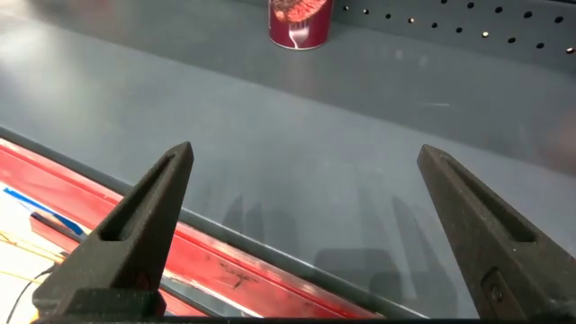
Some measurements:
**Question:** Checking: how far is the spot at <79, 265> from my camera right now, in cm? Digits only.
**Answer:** 6.8

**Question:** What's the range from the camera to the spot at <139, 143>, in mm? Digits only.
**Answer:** 210

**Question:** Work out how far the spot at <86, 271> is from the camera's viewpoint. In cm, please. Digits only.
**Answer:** 6.6

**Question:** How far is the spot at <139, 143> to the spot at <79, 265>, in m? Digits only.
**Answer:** 0.158

